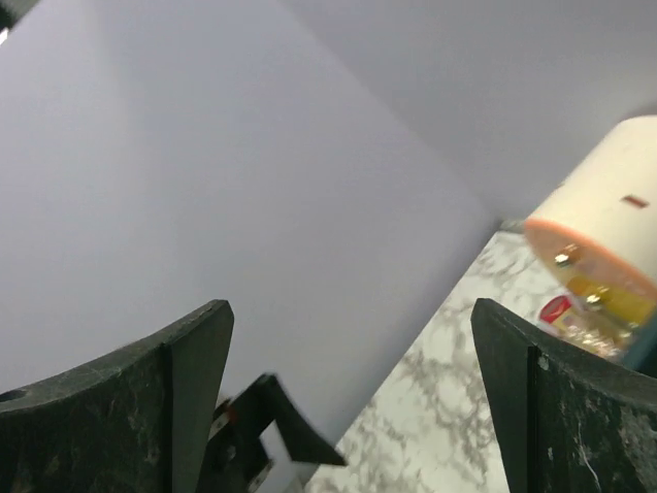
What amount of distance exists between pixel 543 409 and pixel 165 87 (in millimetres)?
887

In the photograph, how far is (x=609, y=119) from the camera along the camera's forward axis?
1.733 ft

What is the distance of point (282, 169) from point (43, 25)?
455 mm

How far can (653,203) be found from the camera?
396 millimetres

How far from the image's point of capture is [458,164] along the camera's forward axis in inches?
37.51

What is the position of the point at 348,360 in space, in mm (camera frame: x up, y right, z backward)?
(-252, 45, -986)

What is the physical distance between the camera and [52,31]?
793 millimetres

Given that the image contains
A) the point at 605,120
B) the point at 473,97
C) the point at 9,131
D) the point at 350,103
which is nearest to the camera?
the point at 605,120

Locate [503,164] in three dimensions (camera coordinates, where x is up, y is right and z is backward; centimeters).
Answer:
(15.5, 33.1, -81.6)

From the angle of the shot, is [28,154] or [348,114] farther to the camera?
[348,114]

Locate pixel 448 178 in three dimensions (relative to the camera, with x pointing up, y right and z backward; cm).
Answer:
(15.5, 27.5, -100.6)

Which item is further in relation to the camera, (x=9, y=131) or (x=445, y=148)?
(x=445, y=148)

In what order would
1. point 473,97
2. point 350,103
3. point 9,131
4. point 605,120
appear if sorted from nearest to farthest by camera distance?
point 605,120 < point 473,97 < point 9,131 < point 350,103

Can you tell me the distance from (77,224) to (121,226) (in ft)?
0.22

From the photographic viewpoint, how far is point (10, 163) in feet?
2.61

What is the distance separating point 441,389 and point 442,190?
1.451ft

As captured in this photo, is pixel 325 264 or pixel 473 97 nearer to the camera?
pixel 473 97

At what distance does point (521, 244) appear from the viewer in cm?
89.7

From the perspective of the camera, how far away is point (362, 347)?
992 mm

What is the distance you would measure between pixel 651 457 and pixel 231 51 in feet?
3.05

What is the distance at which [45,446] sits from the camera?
66 millimetres

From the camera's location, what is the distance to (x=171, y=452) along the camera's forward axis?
0.343 feet

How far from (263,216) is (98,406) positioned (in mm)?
838
